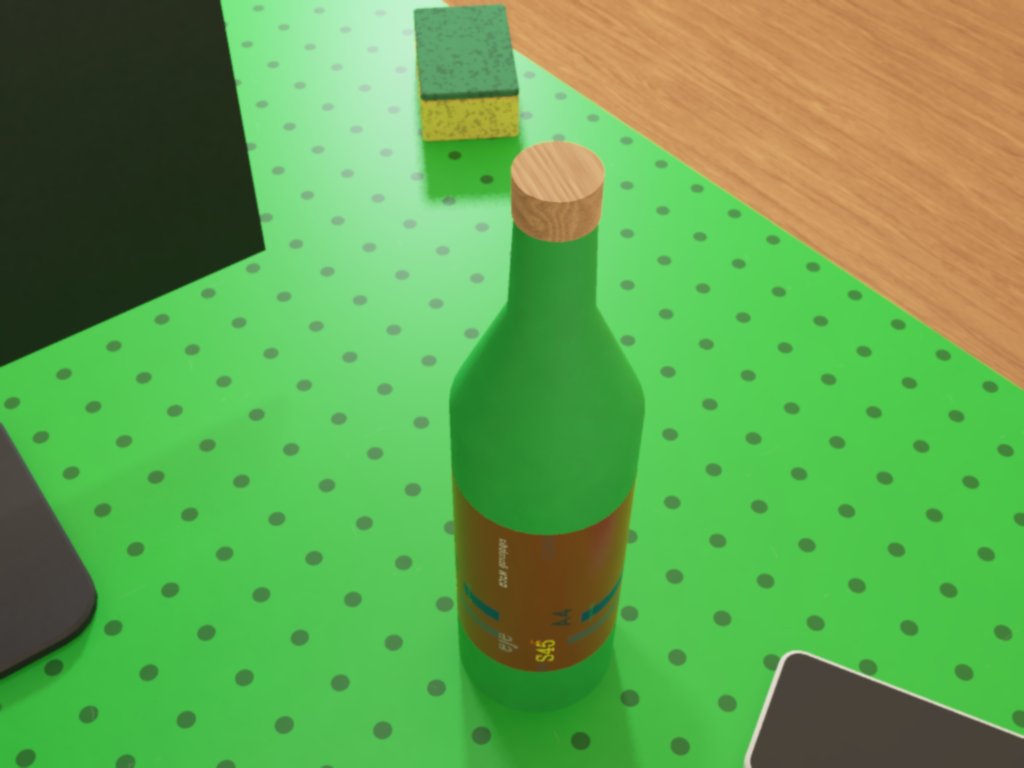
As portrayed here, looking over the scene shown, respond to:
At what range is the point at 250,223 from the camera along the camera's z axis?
65.0cm

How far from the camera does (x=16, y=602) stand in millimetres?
651

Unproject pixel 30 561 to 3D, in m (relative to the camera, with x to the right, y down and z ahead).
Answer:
(-0.244, 0.090, 0.666)

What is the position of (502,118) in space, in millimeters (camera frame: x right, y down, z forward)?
(-6, -180, 890)

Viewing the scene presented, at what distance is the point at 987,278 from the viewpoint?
1763 millimetres

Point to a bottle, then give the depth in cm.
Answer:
[544, 453], 48.0 cm

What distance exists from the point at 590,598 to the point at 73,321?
277mm

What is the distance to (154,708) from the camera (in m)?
0.625

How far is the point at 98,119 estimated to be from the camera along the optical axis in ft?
1.836

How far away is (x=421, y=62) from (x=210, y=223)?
305mm

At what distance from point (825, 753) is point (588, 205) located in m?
0.318

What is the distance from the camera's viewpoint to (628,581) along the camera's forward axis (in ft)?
2.211

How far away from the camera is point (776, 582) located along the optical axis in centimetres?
67.4

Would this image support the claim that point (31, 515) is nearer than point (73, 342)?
Yes

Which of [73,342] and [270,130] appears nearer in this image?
[73,342]

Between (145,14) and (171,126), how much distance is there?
58 millimetres

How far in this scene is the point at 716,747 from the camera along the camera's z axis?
2.019 feet

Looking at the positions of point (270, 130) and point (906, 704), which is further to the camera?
point (270, 130)
